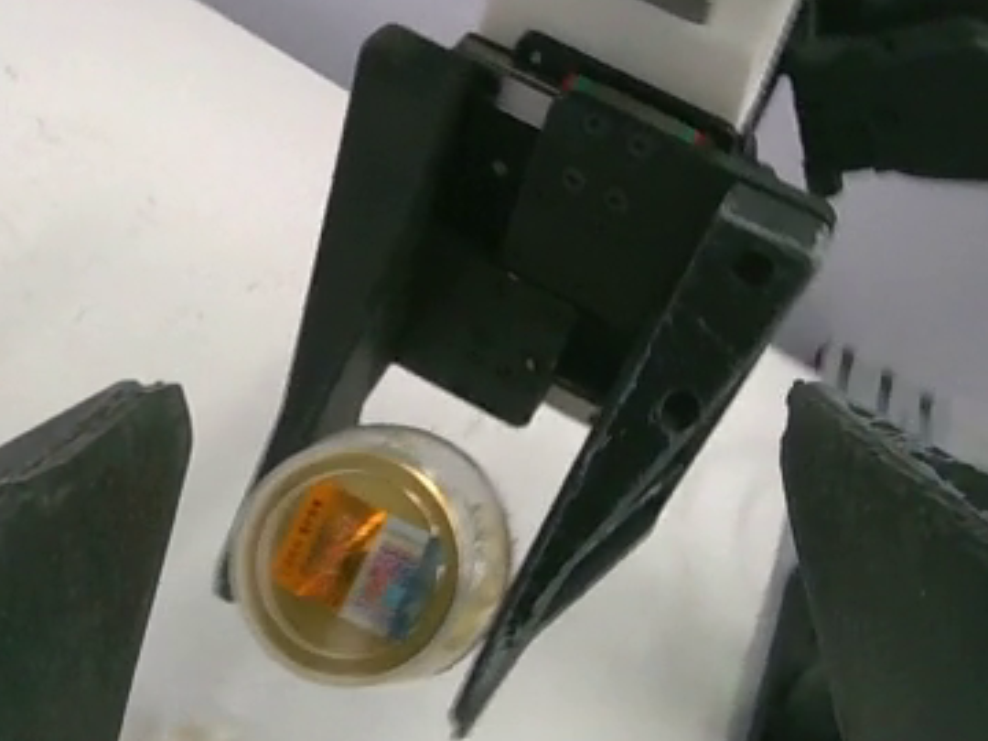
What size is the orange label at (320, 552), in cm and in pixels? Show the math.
Actual span: about 1.9 cm
Edges: (299, 597), (350, 494)
Span in pixels = sqrt((350 - 299)^2 + (597 - 494)^2) = 115 px
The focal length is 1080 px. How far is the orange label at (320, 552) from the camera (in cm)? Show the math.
Depth = focal length * actual span / span in pixels = 1080 * 1.9 / 115 = 17.8 cm
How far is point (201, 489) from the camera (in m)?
0.454
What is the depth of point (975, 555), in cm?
8.9
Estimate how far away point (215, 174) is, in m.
0.610
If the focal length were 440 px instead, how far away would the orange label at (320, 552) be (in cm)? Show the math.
Depth = focal length * actual span / span in pixels = 440 * 1.9 / 115 = 7.3 cm
